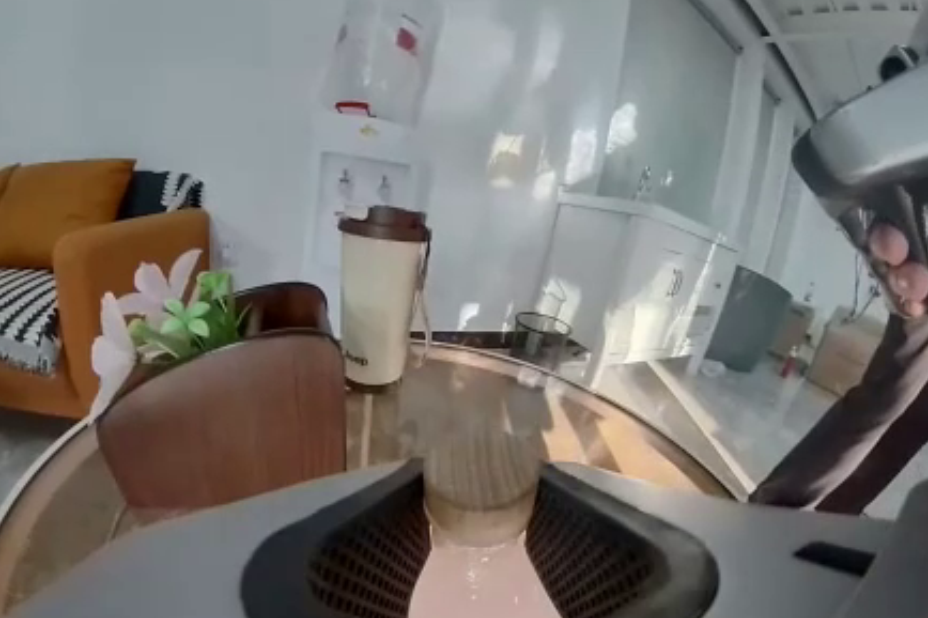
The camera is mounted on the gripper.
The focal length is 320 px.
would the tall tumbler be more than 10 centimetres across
no

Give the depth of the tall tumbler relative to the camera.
29 centimetres

